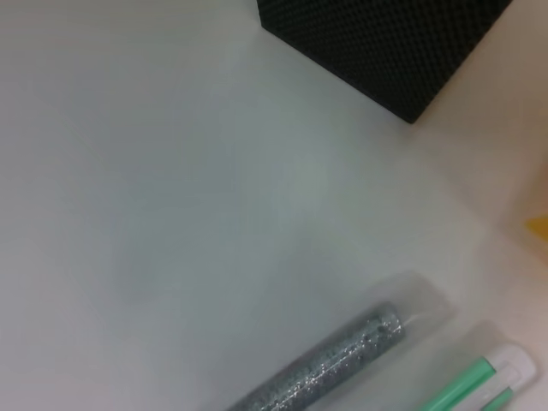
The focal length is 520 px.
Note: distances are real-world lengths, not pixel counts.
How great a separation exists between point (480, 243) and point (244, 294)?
0.090m

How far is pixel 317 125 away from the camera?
20.0 centimetres

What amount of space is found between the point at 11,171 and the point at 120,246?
0.052 m

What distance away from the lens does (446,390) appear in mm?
188

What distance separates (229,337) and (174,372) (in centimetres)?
2.4

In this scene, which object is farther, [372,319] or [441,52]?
[372,319]

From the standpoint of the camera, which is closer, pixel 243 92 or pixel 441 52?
pixel 441 52

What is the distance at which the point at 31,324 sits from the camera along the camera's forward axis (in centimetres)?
19.8

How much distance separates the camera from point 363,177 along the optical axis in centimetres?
19.8

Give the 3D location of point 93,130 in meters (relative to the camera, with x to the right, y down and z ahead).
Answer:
(-0.073, -0.030, 0.204)

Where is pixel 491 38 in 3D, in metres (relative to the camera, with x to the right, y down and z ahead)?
(0.081, -0.064, 0.201)

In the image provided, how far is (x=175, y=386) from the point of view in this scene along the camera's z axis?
19.3 centimetres

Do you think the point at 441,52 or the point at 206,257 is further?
the point at 206,257

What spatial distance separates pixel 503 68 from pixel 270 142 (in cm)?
9.3

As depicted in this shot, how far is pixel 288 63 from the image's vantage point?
0.667 feet

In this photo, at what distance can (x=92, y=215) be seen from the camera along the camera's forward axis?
0.201 meters

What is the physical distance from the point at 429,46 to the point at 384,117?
60mm

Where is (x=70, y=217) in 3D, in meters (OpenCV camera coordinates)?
(-0.081, 0.004, 0.201)

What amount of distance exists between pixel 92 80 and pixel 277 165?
8.1cm

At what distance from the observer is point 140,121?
0.668 feet

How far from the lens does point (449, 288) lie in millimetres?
192
